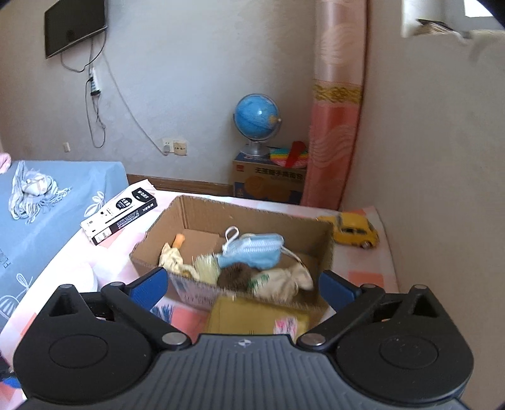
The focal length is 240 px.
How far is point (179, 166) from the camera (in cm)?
139.3
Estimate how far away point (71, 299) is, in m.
0.065
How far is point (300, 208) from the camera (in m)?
0.446
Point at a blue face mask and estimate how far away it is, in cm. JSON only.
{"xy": [252, 251], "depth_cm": 29.4}
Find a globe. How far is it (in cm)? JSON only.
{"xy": [256, 121], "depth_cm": 92.7}
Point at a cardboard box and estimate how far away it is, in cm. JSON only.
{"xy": [189, 218], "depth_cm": 36.4}
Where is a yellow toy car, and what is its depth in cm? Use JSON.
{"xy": [353, 233], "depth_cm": 34.4}
